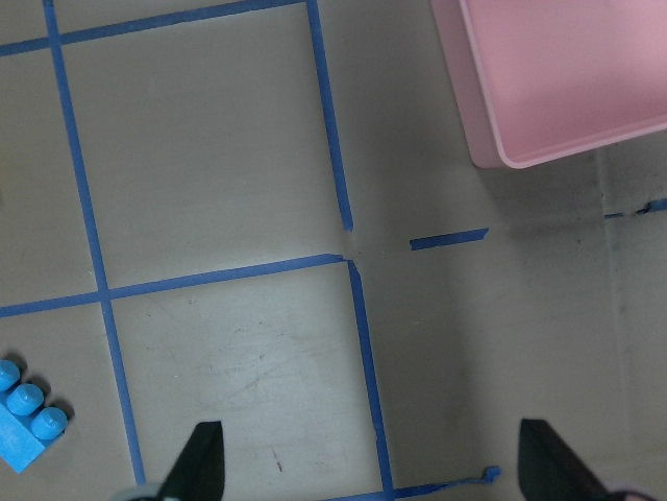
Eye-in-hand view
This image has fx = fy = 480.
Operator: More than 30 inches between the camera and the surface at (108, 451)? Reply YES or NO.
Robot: NO
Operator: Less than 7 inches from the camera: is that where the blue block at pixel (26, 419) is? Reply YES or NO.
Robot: NO
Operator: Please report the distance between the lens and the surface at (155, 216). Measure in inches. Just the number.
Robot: 18.0
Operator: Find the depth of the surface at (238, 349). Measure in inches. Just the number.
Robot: 18.4
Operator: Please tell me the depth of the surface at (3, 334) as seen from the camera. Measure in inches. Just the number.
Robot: 18.5
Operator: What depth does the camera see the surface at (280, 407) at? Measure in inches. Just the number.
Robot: 18.5
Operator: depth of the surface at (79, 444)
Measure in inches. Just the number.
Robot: 18.8
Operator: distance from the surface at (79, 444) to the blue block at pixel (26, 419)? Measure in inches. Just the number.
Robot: 2.2
